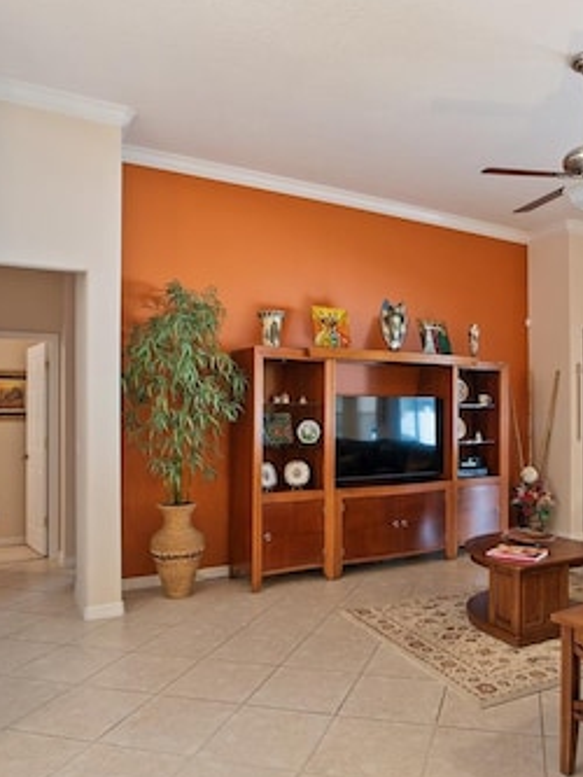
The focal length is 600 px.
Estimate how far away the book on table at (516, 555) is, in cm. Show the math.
Endpoints: (487, 549), (547, 557)
Real size ≈ 35.6 cm
Apparent size = sqrt((547 - 487)^2 + (557 - 549)^2) = 61 px
Depth = focal length * real size / apparent size = 600 * 35.6 / 61 = 350.2 cm
